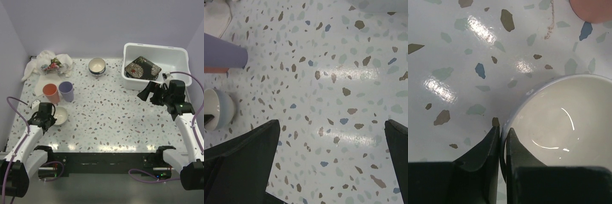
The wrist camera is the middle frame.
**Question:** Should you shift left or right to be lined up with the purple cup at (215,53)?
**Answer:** left

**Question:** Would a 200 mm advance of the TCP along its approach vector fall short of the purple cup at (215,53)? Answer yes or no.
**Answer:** yes

